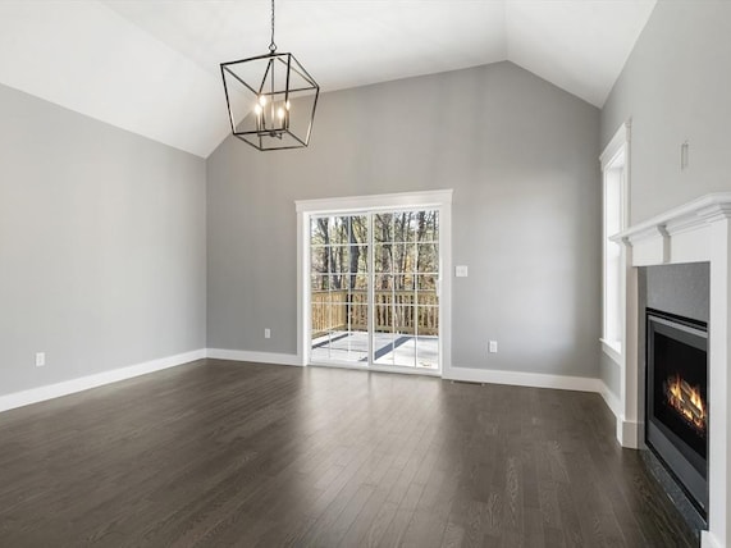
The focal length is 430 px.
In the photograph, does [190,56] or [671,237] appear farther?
[190,56]

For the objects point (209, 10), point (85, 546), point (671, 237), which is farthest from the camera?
point (209, 10)

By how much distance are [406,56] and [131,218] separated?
3.77 metres

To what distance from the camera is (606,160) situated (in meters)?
4.22

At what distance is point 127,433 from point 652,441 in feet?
12.4

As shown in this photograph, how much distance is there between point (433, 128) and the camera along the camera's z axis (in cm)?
519

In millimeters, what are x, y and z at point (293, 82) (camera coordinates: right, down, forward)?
(-911, -2425, 5437)

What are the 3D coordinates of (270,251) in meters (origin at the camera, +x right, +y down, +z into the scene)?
(-1.33, -0.31, 5.99)

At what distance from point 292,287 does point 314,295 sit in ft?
1.03

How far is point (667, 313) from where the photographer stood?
2.56 m

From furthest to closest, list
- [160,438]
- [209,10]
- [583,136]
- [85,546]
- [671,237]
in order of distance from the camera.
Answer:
[583,136]
[209,10]
[160,438]
[671,237]
[85,546]

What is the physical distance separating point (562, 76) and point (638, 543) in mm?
4090

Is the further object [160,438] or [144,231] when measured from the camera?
[144,231]

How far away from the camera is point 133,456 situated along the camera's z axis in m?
2.92

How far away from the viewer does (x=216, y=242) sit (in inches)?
248

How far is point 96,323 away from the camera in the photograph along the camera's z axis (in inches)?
187

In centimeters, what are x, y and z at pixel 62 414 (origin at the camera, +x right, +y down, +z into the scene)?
(-272, 126, 380)

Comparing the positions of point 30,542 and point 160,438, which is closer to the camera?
point 30,542

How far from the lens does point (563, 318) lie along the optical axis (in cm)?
468

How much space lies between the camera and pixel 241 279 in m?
6.15

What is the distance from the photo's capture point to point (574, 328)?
4.65 m

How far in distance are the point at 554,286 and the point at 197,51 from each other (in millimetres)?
4683

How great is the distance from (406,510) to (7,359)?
3915 millimetres
